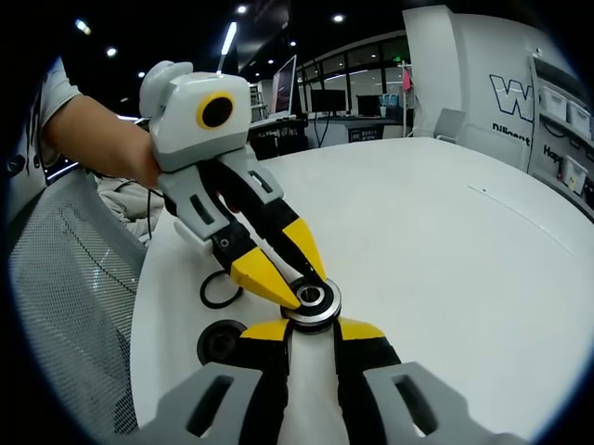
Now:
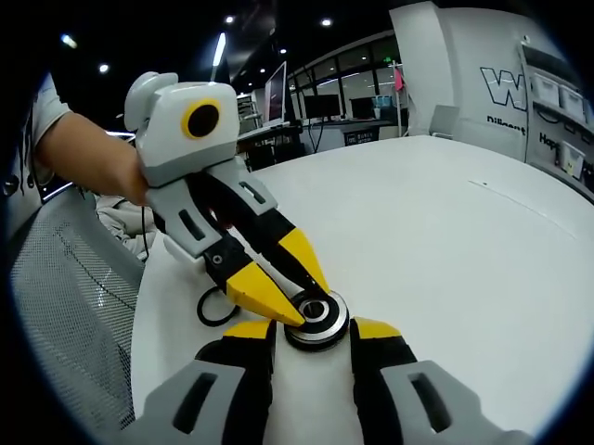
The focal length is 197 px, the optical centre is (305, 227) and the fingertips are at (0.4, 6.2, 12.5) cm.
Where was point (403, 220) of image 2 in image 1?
[401, 218]
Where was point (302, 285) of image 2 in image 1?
[301, 271]
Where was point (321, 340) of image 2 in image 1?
[314, 323]
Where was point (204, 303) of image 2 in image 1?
[207, 286]
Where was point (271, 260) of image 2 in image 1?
[274, 246]
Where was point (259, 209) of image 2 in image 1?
[266, 198]
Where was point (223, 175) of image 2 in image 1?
[233, 163]
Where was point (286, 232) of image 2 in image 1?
[290, 221]
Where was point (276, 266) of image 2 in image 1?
[278, 252]
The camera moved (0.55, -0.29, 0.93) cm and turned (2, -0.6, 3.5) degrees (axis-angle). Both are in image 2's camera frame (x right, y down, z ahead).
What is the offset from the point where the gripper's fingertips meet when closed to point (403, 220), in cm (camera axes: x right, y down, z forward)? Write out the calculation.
In image 1: (401, 218)
Lens distortion: small
With the camera's turn undone = (401, 218) rotated by (-2, 0.6, -3.5) degrees = (403, 219)
Shift in y = 219 − 220 = -1 px, too small to triangulate
Depth by eye ≈ 21.8 cm
Right of the camera ≈ 11.8 cm
Down from the camera ≈ -0.9 cm
Offset = (right, down, depth) − fingertips = (11.8, -0.9, 21.8) − (0.4, 6.2, 12.5) = (11.4, -7.1, 9.3) cm
Is that point where the fingertips would close? no
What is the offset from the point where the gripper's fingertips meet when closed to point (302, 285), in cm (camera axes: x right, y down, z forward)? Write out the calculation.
In image 1: (301, 271)
Lens distortion: small
With the camera's turn undone = (301, 271) rotated by (-2, 0.6, -3.5) degrees = (306, 278)
Shift in y = 278 − 285 = -7 px, too small to triangulate
Depth by eye ≈ 13.2 cm
Right of the camera = (x − centre x) × depth / focal length = (302 − 305) × 13.2 / 197 = -0.2 cm
Down from the camera = (y − centre y) × depth / focal length = (285 − 227) × 13.2 / 197 = 3.9 cm
Offset = (right, down, depth) − fingertips = (-0.2, 3.9, 13.2) − (0.4, 6.2, 12.5) = (-0.6, -2.3, 0.7) cm
Is that point where the fingertips would close? no
